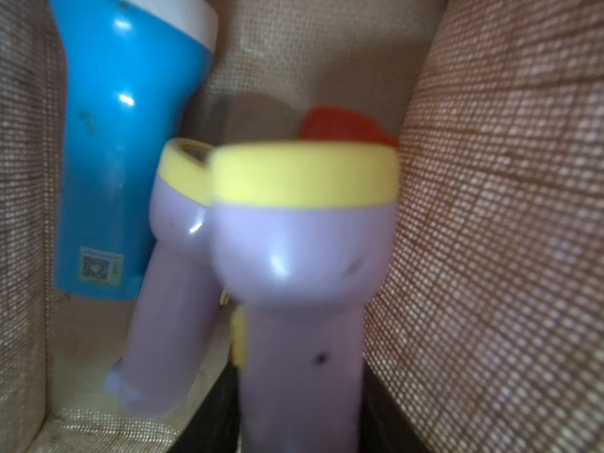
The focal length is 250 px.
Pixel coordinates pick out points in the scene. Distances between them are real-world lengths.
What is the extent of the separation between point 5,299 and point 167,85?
11.3 centimetres

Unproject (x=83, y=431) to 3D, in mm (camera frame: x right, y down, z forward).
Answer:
(-137, 119, 156)

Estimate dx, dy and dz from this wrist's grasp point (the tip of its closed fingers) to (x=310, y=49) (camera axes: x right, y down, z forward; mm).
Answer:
(5, -120, 12)

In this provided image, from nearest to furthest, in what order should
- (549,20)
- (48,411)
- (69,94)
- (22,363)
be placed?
(549,20)
(69,94)
(22,363)
(48,411)

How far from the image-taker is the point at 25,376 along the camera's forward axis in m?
0.128

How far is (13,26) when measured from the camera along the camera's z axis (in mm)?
87

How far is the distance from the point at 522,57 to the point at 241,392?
0.115 m

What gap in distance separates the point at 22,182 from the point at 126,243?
0.049 m

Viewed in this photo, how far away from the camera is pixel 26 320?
0.120 metres

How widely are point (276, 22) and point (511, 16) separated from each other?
7.9 cm

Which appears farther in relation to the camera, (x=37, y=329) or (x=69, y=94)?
(x=37, y=329)

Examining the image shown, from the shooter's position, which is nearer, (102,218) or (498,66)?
(498,66)

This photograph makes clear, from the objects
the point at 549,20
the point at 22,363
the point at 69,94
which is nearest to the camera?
the point at 549,20

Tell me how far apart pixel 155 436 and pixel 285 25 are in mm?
226

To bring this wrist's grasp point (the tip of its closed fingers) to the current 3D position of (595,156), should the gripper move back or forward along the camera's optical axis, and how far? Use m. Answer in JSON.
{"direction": "back", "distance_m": 0.039}

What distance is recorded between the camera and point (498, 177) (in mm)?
71

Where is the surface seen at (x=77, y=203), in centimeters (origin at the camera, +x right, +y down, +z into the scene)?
(-8.7, -0.8, 9.7)

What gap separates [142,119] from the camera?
9.2 centimetres

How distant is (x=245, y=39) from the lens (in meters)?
0.105

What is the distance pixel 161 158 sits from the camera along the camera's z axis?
0.092 meters

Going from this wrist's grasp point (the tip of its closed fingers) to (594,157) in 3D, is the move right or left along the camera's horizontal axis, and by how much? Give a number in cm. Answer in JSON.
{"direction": "right", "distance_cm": 6.4}

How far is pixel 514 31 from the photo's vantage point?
69 mm

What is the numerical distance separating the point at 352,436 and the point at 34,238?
0.150m

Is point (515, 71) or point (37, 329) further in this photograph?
point (37, 329)

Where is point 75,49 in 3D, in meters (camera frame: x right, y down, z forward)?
(-0.074, -0.054, 0.081)

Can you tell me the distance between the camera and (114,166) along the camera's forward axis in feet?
0.309

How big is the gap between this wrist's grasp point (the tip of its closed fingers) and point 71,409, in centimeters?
16.1
